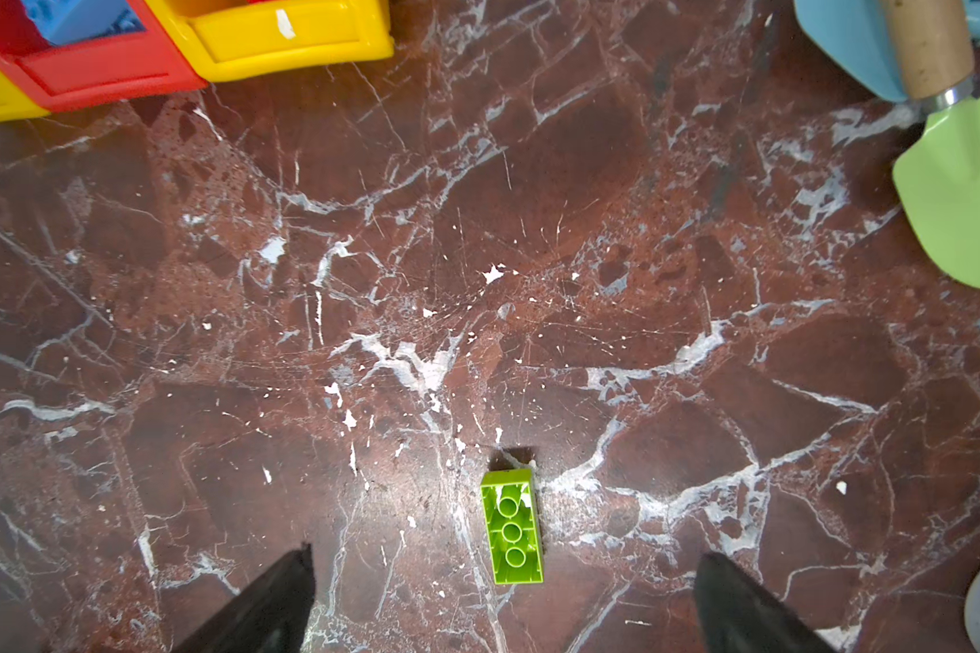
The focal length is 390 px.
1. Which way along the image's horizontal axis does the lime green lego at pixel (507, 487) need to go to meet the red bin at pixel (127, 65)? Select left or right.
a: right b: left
b
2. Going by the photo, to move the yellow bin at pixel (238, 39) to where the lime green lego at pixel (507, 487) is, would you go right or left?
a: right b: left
a
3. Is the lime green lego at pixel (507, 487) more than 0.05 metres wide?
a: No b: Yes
a
